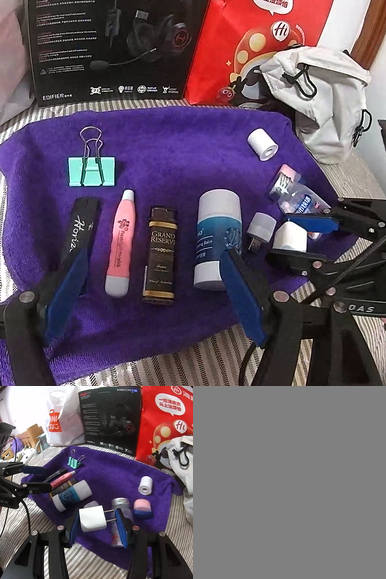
Q1. Figure out the depth difference between the red bag at (258,25) and the closer black headset box at (120,21)
Tell me briefly.
A1. Roughly 4.1 centimetres.

Q2. Along the viewing direction, how far away is the small white USB light at (261,230)? Tell me briefly.
A2. Close to 18.6 centimetres.

Q3. Which one is closer to the lens, the grey drawstring pouch at (324,101) or the teal binder clip at (91,170), in this image? Tell me briefly.
A3. The teal binder clip, it seems.

Q4. Tell me how far into the scene the spot at (200,208) sits, measured from the camera. Tell me briefly.
A4. I'd say 17.8 centimetres.

